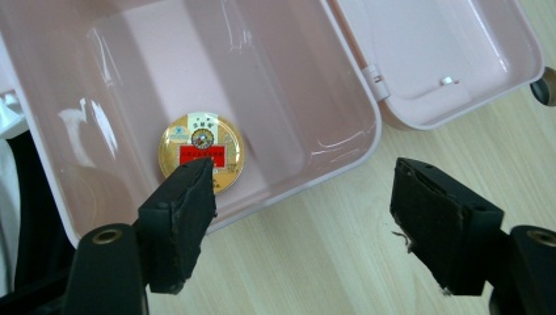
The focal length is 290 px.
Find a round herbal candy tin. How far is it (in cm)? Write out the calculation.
Location: (201, 135)
Edges: (162, 136), (243, 162)
Size in pixels = √((243 − 162)² + (162 − 136)²) = 85 px
Real size ≈ 6.9 cm
Depth = focal length × real size / size in pixels = 290 × 6.9 / 85 = 23.5 cm
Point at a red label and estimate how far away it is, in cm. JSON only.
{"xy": [219, 156], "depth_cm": 23.4}
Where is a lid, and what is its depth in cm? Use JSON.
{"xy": [446, 54], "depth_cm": 21.9}
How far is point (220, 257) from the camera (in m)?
0.248
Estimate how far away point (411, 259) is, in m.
0.276
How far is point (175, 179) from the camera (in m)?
0.081
